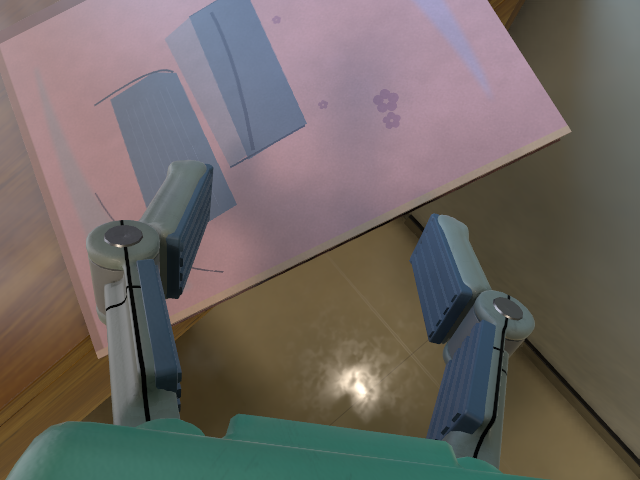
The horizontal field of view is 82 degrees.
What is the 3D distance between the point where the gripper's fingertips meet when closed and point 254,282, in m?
0.059

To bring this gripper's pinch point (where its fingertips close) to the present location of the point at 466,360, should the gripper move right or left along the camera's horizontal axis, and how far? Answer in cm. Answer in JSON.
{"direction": "right", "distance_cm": 3.3}

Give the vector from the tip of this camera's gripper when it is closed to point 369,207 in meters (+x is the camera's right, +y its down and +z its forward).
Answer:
(0.023, -0.011, 0.045)

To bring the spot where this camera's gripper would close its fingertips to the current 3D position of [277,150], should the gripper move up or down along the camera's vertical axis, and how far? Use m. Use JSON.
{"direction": "up", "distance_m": 0.040}

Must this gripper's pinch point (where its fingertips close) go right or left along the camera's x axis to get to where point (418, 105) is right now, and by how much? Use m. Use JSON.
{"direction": "right", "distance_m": 0.047}

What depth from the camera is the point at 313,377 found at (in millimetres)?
906

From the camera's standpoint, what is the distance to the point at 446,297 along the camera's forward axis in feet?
0.349

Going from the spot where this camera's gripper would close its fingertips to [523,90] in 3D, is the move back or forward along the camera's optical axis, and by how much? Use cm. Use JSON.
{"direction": "forward", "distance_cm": 4.6}

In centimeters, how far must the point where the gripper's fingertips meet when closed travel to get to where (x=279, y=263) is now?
5.1

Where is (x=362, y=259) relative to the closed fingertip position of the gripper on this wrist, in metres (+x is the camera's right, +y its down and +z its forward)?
(0.108, 0.053, 0.809)

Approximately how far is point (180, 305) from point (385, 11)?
176 millimetres

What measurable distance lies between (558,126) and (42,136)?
25.5 cm

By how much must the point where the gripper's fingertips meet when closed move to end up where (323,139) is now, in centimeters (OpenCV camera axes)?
(0.2, -4.5, 5.2)

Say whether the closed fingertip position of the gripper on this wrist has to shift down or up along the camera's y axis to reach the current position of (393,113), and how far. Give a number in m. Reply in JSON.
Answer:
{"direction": "up", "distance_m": 0.057}

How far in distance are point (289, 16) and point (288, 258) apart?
0.125 meters

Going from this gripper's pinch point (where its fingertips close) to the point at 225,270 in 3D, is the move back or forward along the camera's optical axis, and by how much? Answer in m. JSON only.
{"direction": "forward", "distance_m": 0.047}

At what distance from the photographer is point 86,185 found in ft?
0.612

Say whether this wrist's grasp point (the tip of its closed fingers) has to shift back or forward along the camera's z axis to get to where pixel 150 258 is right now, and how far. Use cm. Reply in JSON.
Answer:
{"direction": "back", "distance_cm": 4.3}

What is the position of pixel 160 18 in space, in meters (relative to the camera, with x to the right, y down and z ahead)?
(-0.085, -0.118, 0.197)

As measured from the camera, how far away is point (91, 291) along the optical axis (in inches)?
7.02
